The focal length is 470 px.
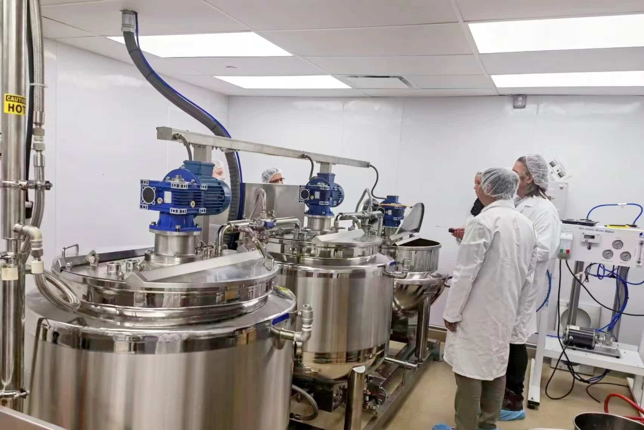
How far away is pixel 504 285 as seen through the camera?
2.28 meters

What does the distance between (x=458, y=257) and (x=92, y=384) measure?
1721mm

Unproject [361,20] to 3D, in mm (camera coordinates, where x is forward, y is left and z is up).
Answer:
(2219, -186, 909)

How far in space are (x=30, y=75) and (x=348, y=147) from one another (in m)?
3.21

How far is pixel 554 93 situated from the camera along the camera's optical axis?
368 cm

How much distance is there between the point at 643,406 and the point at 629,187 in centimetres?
156

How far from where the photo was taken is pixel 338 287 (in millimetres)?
2121

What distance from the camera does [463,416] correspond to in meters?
2.37

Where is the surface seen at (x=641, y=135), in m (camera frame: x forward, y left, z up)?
(3.53, -2.38, 0.59)

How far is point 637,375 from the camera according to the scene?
3.13 meters

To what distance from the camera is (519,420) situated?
286 cm

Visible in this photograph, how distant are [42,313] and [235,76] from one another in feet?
9.44

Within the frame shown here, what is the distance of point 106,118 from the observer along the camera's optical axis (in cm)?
344

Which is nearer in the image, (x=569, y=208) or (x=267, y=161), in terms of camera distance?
(x=569, y=208)

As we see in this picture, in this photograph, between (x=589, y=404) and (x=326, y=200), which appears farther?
(x=589, y=404)

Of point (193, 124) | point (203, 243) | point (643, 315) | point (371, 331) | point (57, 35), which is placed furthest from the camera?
point (193, 124)

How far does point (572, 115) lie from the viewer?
3707mm

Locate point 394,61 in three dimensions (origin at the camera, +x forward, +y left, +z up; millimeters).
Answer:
(2947, -451, 957)

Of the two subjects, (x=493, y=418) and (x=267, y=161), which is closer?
(x=493, y=418)

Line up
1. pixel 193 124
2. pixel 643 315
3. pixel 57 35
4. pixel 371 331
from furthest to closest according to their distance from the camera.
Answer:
pixel 193 124 > pixel 643 315 > pixel 57 35 > pixel 371 331

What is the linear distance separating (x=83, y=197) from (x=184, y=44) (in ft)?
4.21

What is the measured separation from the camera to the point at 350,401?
69.4 inches

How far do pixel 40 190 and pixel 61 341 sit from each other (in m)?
0.37
